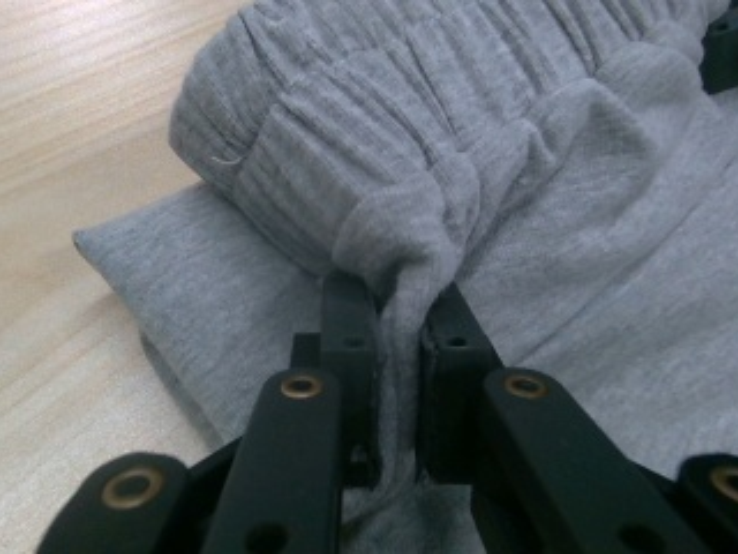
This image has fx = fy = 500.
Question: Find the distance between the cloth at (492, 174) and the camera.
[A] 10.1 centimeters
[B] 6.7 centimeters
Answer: [A]

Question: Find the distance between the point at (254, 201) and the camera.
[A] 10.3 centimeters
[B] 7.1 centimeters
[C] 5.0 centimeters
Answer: [A]

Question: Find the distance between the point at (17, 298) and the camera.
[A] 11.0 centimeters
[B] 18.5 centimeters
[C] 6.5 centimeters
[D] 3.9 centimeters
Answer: [A]

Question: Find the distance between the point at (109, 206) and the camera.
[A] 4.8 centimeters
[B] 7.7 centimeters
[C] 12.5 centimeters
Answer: [C]

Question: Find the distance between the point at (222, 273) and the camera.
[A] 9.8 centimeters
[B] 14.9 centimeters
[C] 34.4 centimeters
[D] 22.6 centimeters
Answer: [A]

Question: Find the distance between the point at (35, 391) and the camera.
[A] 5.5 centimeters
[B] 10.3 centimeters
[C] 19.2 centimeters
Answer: [B]

